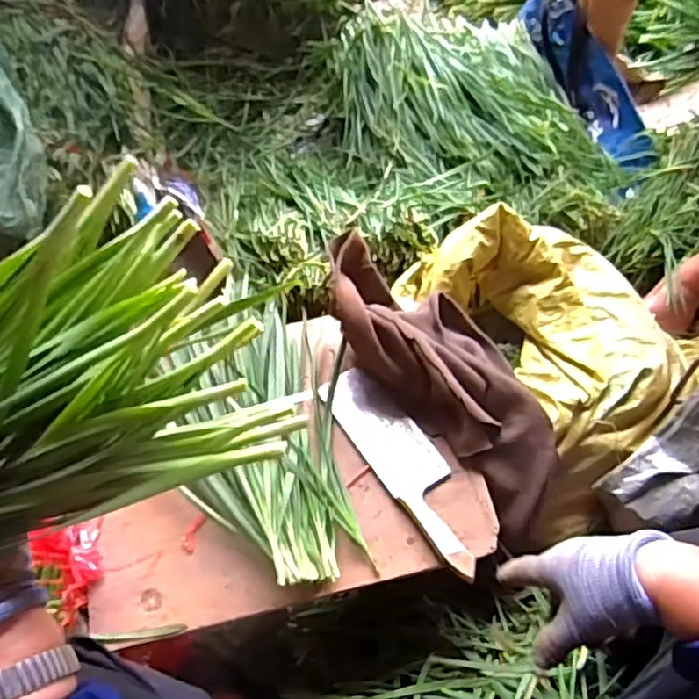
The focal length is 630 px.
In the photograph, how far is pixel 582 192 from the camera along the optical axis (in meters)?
1.178

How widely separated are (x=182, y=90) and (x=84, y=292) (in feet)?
3.673

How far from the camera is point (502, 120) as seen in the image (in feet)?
3.977

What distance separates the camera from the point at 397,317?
0.716 m

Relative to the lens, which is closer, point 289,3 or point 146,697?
point 146,697

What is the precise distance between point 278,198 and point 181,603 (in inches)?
30.28

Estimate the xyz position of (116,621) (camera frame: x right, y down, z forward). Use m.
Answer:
(-0.247, 0.292, 0.656)

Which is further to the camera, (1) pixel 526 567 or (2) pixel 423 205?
(2) pixel 423 205

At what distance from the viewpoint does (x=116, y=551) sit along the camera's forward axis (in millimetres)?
688

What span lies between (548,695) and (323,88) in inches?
48.25

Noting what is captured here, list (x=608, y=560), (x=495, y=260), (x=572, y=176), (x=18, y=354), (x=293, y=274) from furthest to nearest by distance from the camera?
(x=572, y=176), (x=293, y=274), (x=495, y=260), (x=608, y=560), (x=18, y=354)

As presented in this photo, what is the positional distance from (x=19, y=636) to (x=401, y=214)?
86.7cm

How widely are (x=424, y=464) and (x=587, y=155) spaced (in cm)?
83.8

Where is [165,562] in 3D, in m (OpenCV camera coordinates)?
(-0.198, 0.234, 0.675)

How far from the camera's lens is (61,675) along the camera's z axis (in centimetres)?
37.1

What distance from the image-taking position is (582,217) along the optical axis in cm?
114.7

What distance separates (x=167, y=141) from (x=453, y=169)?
1.844 feet

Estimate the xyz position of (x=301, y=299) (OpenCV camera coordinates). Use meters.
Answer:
(-0.075, -0.072, 1.109)

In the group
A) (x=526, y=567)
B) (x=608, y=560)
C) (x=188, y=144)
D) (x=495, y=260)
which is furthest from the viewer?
(x=188, y=144)

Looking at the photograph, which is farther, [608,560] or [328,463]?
[328,463]

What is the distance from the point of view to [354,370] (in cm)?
79.2

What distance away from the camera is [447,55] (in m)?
1.284

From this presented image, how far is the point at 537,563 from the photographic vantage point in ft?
1.512
